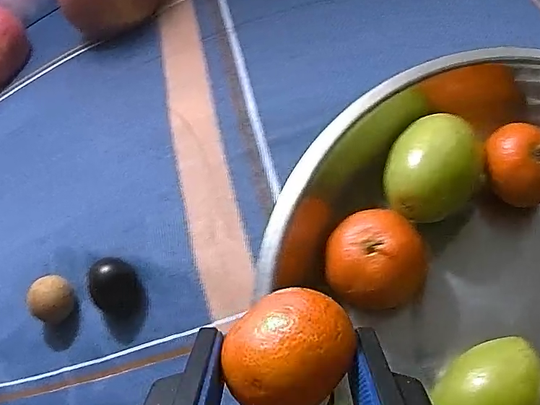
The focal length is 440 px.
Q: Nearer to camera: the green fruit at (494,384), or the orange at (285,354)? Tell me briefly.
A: Closer: the orange
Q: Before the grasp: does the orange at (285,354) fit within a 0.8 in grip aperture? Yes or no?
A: no
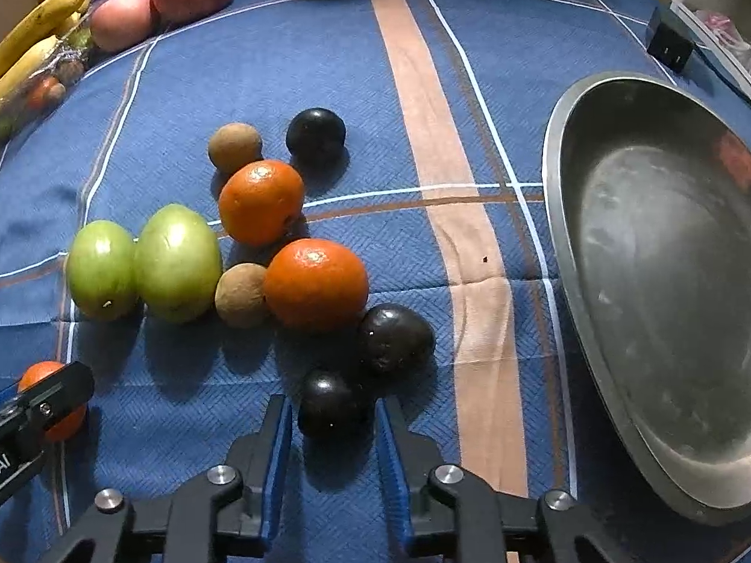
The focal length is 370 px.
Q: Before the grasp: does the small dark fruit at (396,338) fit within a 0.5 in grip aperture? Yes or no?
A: no
